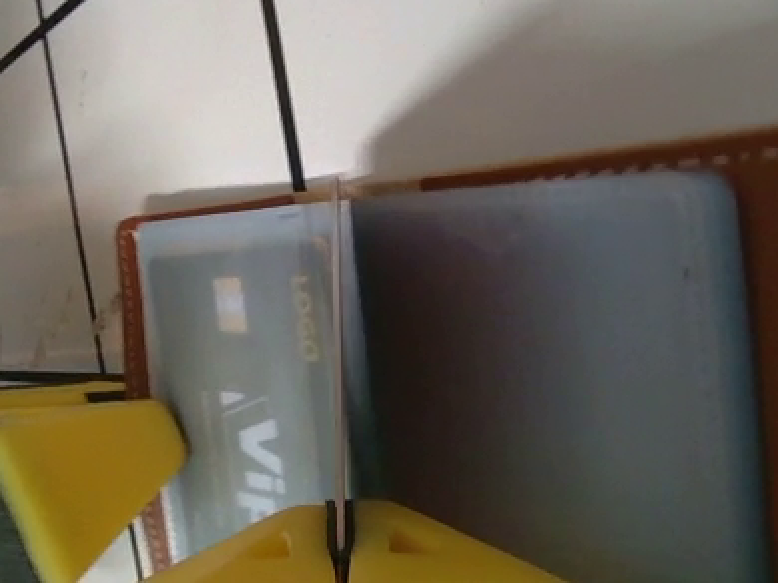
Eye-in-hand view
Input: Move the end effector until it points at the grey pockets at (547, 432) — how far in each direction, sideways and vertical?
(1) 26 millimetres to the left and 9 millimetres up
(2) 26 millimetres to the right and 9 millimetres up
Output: (2)
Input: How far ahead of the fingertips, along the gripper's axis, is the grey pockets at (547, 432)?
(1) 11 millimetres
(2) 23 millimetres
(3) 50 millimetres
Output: (1)
